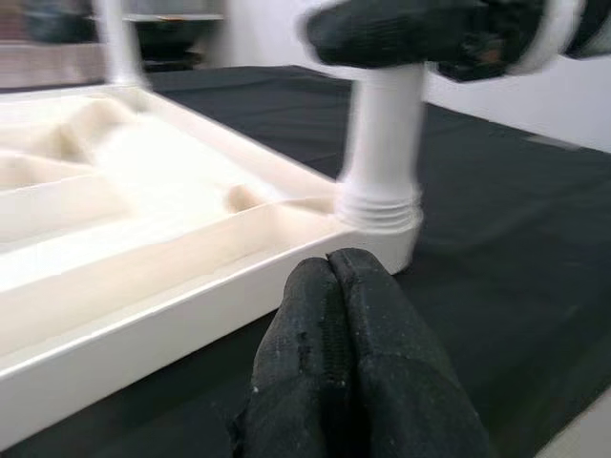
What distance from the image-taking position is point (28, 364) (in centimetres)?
14.9

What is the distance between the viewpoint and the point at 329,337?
0.07 meters

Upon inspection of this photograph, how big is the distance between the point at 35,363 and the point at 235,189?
164 millimetres

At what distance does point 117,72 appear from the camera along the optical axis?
1.770 ft

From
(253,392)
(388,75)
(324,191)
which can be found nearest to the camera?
(253,392)

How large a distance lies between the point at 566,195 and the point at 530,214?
0.07m

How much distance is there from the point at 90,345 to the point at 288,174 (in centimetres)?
17.8

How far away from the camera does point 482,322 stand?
8.80 inches

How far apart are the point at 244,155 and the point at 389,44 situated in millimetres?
198

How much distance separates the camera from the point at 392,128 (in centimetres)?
19.9

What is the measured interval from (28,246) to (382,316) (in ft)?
0.96

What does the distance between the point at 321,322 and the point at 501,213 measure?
1.069ft

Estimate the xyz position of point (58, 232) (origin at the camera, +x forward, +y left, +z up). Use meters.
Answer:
(0.286, 0.183, 0.000)

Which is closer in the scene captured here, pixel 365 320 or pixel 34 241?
pixel 365 320

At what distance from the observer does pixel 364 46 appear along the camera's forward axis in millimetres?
166

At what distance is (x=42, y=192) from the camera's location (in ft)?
0.92

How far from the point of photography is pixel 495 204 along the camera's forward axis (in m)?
0.36

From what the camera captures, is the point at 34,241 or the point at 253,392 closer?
the point at 253,392

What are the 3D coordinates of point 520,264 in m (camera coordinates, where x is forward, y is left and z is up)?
(0.275, -0.147, -0.023)

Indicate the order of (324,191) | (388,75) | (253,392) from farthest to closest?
(324,191)
(388,75)
(253,392)

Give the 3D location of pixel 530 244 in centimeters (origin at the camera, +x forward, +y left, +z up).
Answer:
(29.9, -16.8, -0.9)

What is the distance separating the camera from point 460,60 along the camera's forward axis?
186 millimetres

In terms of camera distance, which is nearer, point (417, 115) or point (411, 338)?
point (411, 338)
